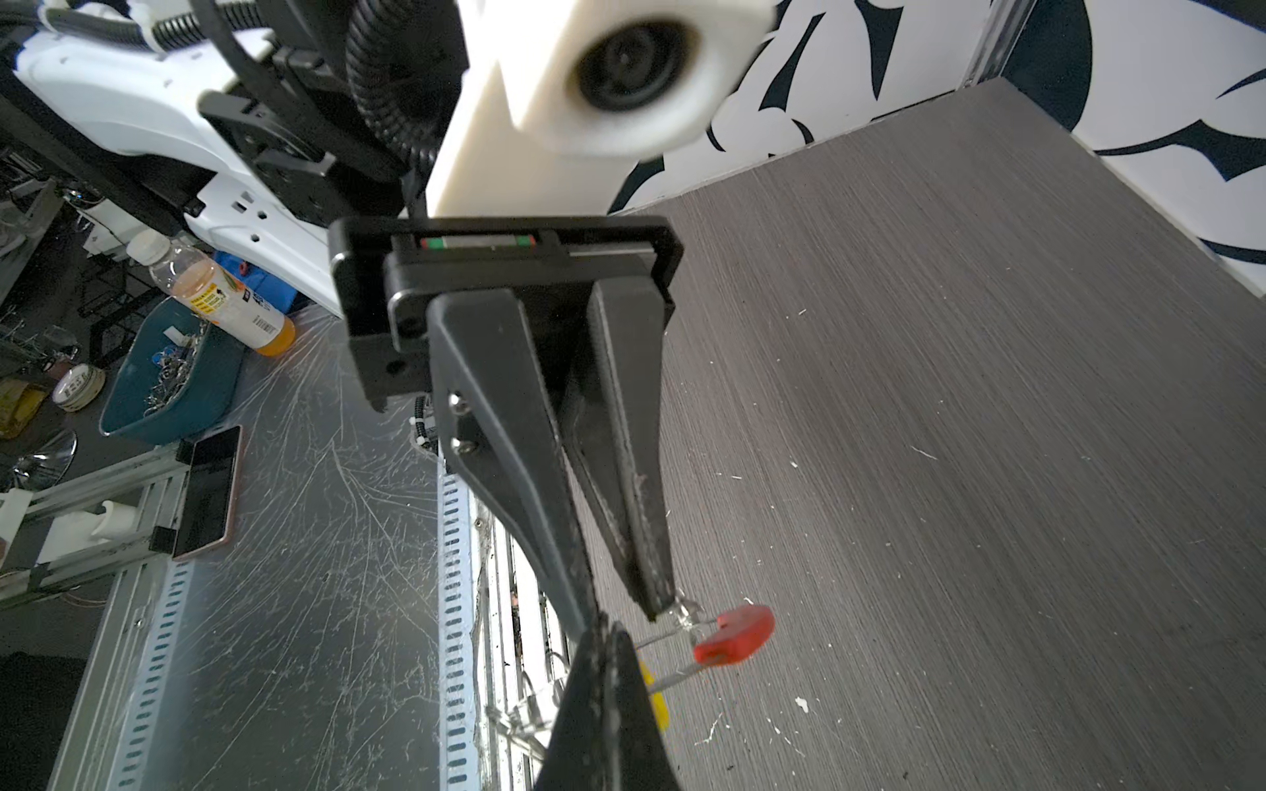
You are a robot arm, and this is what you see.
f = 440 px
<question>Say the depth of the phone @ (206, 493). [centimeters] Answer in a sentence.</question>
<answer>The distance from the camera to the phone @ (206, 493) is 59.0 centimeters.</answer>
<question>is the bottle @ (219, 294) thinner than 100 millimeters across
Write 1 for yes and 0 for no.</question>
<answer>1</answer>
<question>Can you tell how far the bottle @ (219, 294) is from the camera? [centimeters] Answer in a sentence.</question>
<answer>The bottle @ (219, 294) lies at roughly 59.5 centimeters from the camera.</answer>
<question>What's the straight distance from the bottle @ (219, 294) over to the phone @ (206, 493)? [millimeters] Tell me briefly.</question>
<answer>Straight-line distance, the bottle @ (219, 294) to the phone @ (206, 493): 250 millimeters.</answer>
